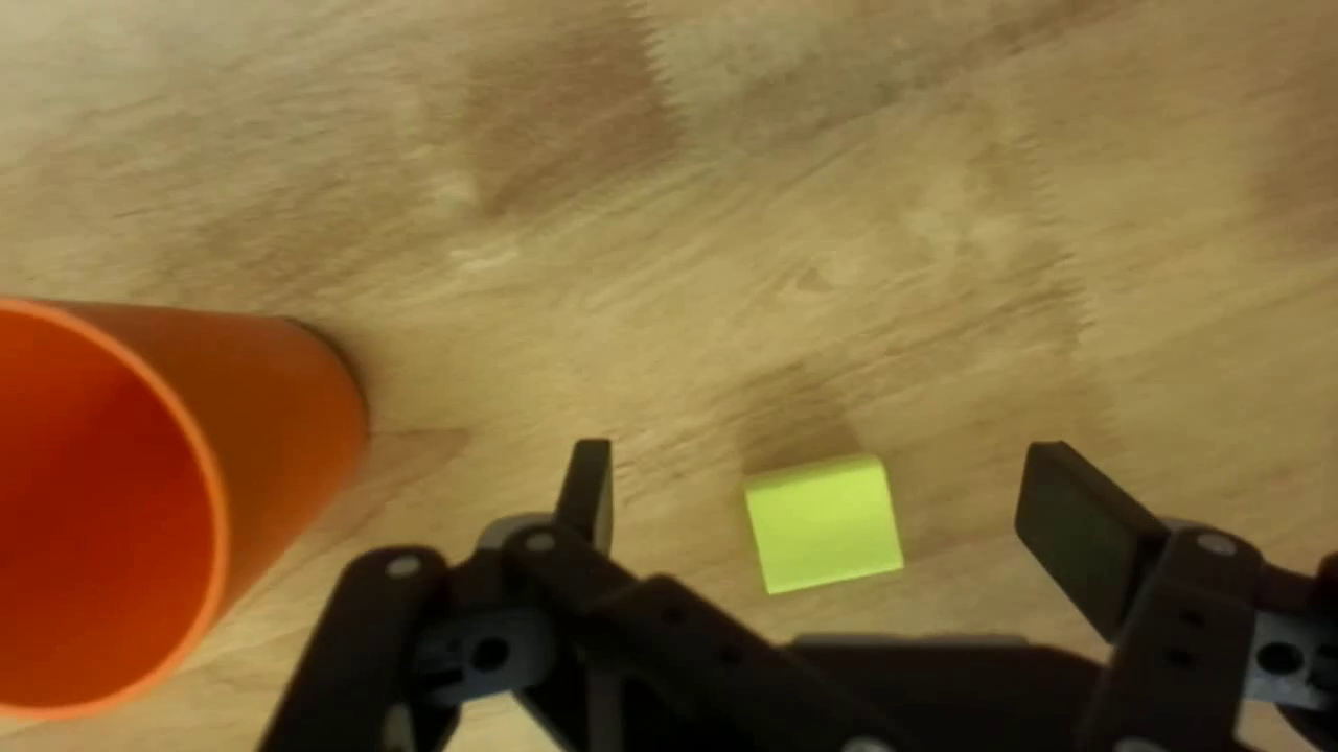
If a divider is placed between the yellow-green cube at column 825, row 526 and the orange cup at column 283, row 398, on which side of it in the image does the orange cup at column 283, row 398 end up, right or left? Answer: left
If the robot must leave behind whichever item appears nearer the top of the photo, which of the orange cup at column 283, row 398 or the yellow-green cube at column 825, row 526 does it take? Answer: the yellow-green cube
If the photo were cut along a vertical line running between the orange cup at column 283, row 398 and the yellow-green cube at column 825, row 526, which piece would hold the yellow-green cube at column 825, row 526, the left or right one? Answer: right
